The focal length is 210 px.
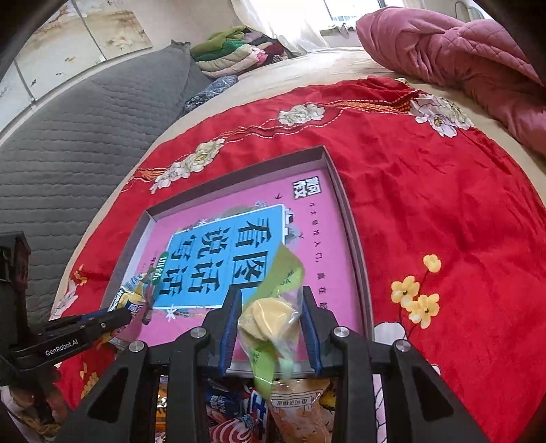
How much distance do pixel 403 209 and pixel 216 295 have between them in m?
0.191

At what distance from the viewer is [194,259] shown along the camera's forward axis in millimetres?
229

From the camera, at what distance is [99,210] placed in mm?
568

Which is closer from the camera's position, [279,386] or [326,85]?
[279,386]

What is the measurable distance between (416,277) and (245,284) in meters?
0.144

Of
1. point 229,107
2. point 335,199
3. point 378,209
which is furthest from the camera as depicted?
point 229,107

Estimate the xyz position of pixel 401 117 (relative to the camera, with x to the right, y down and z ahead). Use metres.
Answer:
(0.213, -0.198, 0.249)

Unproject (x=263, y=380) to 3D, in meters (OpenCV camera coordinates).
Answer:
(-0.004, 0.075, 0.092)

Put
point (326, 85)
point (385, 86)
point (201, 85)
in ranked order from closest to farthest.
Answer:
point (385, 86)
point (326, 85)
point (201, 85)

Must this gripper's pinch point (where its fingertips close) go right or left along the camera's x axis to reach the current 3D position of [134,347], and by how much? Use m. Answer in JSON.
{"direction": "left", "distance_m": 0.053}

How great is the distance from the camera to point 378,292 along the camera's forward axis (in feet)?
0.446

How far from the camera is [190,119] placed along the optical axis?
75.4 cm

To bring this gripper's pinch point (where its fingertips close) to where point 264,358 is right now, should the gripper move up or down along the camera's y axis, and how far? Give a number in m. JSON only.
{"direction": "down", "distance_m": 0.027}

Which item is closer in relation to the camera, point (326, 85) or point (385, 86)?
point (385, 86)

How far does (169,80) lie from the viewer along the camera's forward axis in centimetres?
93.6

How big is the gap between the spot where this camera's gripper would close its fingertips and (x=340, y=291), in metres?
0.053

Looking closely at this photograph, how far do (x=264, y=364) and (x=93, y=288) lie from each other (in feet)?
1.316

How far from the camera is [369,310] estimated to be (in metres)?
0.104

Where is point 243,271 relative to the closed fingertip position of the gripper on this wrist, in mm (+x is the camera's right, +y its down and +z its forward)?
(-27, -5, 65)

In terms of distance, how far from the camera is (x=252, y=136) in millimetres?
357

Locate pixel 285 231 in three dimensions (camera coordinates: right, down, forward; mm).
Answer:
(14, -7, 205)

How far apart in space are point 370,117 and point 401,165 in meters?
0.134

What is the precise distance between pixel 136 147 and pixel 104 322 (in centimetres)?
92.1

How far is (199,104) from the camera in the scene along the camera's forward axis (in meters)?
0.960

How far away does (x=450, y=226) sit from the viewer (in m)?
0.137

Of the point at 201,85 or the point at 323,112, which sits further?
the point at 201,85

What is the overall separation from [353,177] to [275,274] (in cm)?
15.0
